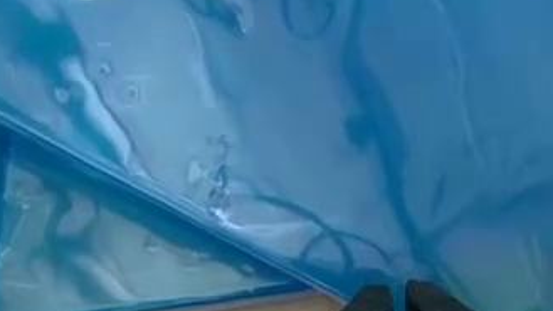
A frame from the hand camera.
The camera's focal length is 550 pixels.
Input: Depth of point (496, 148) from the viewer?
Output: Its depth is about 129 millimeters.
Input: Tell me the distance from the viewpoint to point (266, 31).
Output: Around 146 millimeters.
Input: Point (442, 0) is how far from the camera?
Output: Approximately 144 millimeters.
Input: Let me know the depth of point (370, 118).
Output: 135 millimeters or so.
Input: What's the camera's distance to point (79, 293)?
Output: Point (79, 293) sits about 132 millimeters away.
